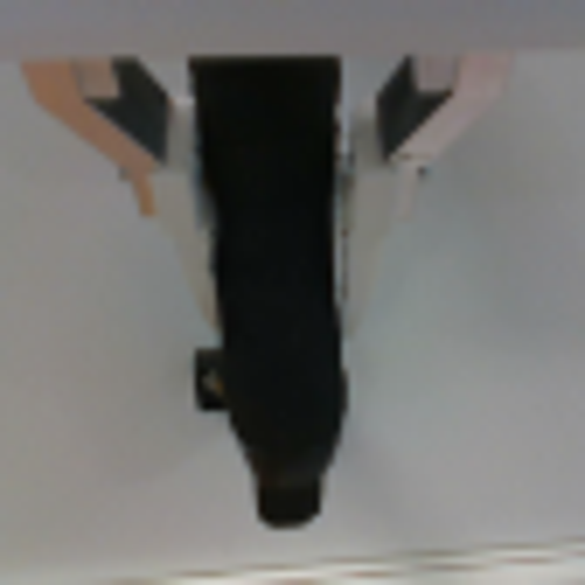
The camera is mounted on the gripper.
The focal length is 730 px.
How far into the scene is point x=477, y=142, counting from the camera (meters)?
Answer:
0.211 meters
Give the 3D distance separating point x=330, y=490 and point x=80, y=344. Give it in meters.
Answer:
0.113 meters
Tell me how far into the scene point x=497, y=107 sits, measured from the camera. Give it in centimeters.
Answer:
20.5 centimeters
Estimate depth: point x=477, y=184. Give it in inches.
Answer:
8.6 inches
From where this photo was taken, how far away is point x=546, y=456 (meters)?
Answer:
0.283 meters
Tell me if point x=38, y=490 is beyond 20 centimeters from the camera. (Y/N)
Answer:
Y
